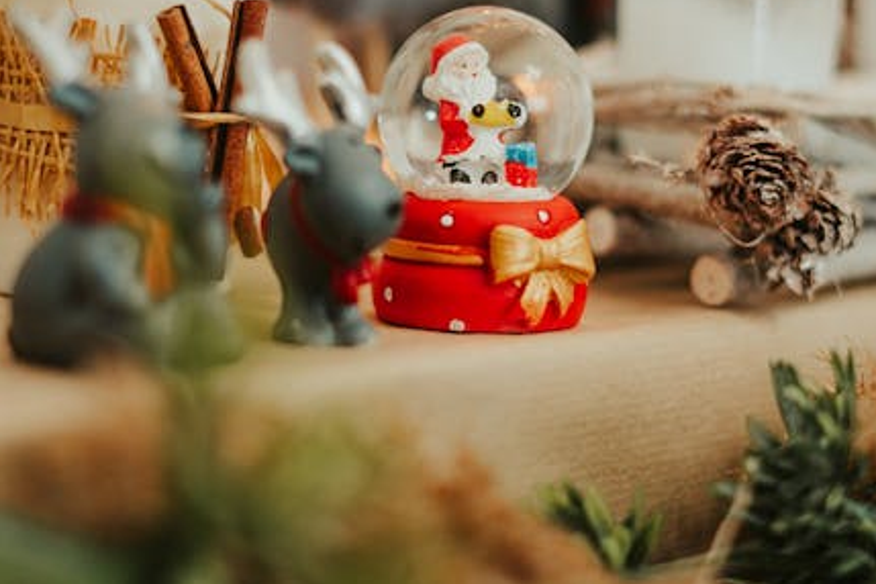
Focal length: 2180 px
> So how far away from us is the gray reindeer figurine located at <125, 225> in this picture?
46.7 centimeters
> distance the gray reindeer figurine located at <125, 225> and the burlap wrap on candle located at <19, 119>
8.9 centimeters
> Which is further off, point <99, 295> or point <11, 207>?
point <11, 207>
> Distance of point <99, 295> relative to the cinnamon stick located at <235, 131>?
9.6 centimeters
